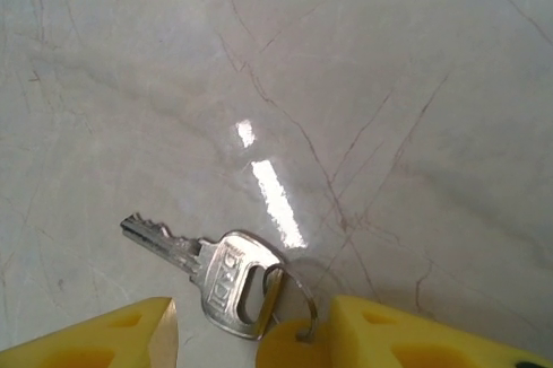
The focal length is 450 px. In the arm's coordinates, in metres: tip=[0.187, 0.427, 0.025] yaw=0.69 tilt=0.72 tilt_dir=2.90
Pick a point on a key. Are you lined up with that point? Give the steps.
Key: pixel (219, 266)
Going straight down, the gripper lands at: (276, 305)
Offset right in the image ≈ -0.016 m
Offset up in the image ≈ 0.008 m
Image right, in the arm's axes = (cos(yaw), sin(yaw)) = (cos(0.69), sin(0.69)) = (0.771, 0.637)
Image up, in the arm's axes = (-sin(yaw), cos(yaw)) = (-0.637, 0.771)
Move = offset right × image right + offset up × image up = -0.016 × (0.771, 0.637) + 0.008 × (-0.637, 0.771) = (-0.017, -0.004) m
Goal = tip + move = (0.187, 0.427) + (-0.017, -0.004) = (0.170, 0.423) m
Distance to move = √((-0.017)² + (-0.004)²) = 0.017 m
Lined up (within 0.02 m)? 0.017 < 0.02, so yes
